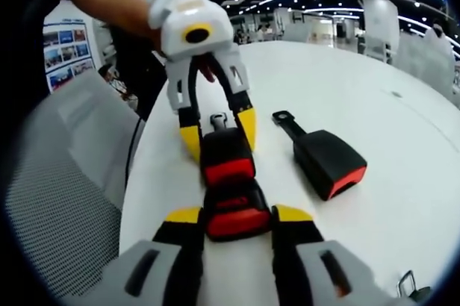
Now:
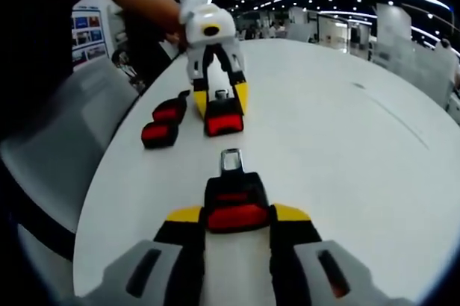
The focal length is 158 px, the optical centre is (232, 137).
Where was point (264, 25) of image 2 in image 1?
[250, 28]
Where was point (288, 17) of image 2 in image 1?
[273, 19]
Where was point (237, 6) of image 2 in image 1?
hidden
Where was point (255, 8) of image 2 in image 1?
[240, 12]
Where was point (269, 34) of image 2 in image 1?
[258, 38]
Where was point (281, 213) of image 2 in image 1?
on the gripper
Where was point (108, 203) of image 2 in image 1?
out of view
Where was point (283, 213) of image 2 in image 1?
on the gripper
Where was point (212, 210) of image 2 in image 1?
on the gripper
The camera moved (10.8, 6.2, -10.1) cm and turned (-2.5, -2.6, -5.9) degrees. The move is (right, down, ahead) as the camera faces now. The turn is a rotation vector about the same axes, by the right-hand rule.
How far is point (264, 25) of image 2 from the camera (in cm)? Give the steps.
Match in image 1: (250, 28)
Lens distortion: too large to triangulate
Depth ≈ 496.7 cm
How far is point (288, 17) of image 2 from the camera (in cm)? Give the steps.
Match in image 1: (273, 19)
Lens distortion: too large to triangulate
Depth ≈ 450.6 cm
